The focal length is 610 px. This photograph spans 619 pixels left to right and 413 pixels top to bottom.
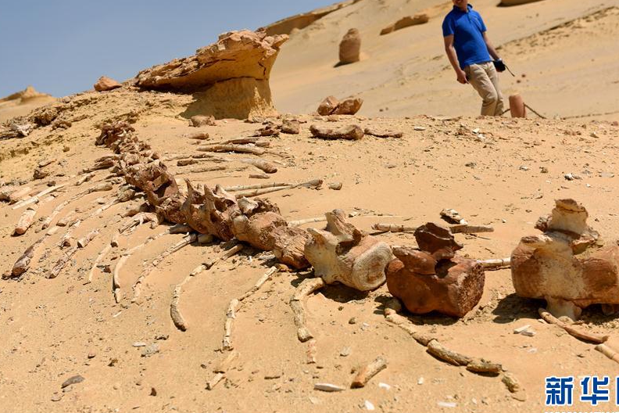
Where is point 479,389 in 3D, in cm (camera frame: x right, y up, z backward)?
(70, -75, -250)

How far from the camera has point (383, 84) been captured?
2125cm

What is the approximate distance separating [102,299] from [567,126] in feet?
18.3

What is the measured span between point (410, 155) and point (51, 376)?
12.5ft

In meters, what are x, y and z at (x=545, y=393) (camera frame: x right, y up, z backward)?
(0.94, -0.74, -2.43)

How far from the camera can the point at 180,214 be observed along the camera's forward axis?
4.92m

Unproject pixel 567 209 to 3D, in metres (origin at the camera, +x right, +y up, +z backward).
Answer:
(1.25, -0.01, -2.96)

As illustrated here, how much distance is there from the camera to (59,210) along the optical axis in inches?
233

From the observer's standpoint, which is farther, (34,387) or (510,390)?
(34,387)

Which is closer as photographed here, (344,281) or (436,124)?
(344,281)

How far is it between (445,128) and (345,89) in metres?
16.4

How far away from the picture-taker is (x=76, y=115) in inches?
322

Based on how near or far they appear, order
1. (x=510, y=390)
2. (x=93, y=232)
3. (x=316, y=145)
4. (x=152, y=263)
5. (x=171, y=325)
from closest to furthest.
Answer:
(x=510, y=390) < (x=171, y=325) < (x=152, y=263) < (x=93, y=232) < (x=316, y=145)

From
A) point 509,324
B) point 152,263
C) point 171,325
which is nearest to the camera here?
point 509,324

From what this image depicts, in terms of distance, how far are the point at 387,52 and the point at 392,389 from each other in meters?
25.4

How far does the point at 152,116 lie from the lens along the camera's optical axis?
25.7ft

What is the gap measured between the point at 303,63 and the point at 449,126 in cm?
2630

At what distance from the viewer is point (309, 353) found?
9.58 feet

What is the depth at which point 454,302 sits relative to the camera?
300cm

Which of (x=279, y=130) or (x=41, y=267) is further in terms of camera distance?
(x=279, y=130)

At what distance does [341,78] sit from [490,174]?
20562 millimetres

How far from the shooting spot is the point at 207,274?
4008 mm

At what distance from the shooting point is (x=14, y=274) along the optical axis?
498 cm
